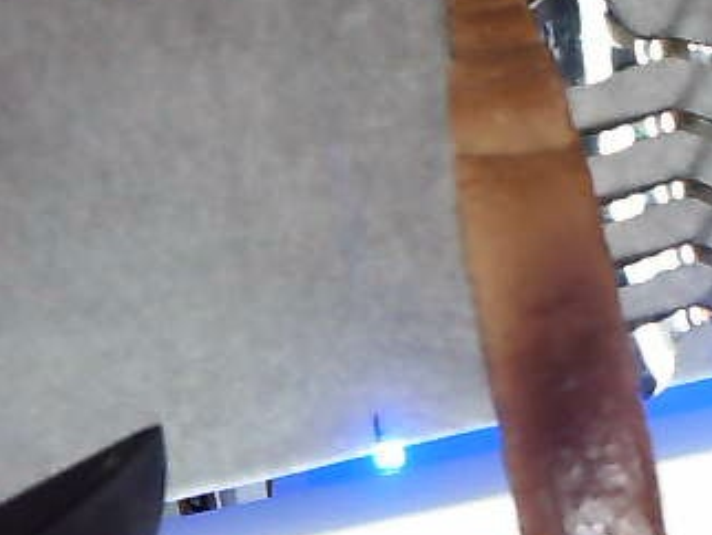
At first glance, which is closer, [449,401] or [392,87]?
[392,87]

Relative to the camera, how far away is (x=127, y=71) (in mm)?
228

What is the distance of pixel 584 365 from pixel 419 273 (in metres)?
0.142

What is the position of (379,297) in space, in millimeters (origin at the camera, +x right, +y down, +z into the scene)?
(6, 8, 255)

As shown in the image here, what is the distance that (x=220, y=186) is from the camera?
0.786 feet

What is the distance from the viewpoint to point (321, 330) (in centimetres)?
25.6

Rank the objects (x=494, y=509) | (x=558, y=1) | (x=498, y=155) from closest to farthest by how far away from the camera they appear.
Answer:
(x=498, y=155)
(x=558, y=1)
(x=494, y=509)

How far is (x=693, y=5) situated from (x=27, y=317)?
17.4cm

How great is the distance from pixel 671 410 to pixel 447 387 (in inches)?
2.94

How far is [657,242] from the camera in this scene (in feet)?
0.850

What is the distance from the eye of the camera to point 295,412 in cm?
26.4

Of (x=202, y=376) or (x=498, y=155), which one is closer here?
(x=498, y=155)

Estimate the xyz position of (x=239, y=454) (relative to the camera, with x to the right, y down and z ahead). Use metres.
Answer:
(-0.029, 0.048, 0.266)

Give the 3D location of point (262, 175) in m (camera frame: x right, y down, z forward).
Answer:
(-0.022, -0.021, 0.240)

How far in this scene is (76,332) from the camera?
0.249m

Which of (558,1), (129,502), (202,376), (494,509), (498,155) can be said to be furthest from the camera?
(494,509)

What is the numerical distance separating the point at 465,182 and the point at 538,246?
17 mm

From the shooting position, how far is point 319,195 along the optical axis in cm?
24.3

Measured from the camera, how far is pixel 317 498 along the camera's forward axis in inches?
11.01

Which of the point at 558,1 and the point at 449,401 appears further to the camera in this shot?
the point at 449,401

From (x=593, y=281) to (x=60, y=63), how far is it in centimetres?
15.0

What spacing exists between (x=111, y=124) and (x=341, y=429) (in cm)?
9.6

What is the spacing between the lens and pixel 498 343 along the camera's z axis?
11.6cm
